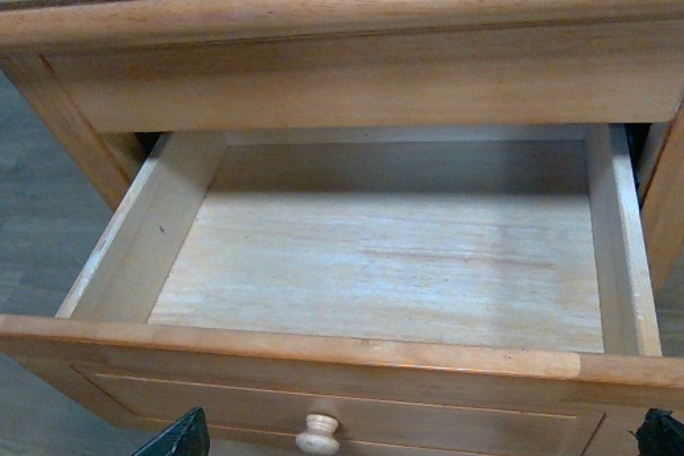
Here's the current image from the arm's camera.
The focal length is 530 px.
the drawer located at (345, 354) distance from viewpoint (metres) ... 0.242
the drawer located at (345, 354) L/R ... left
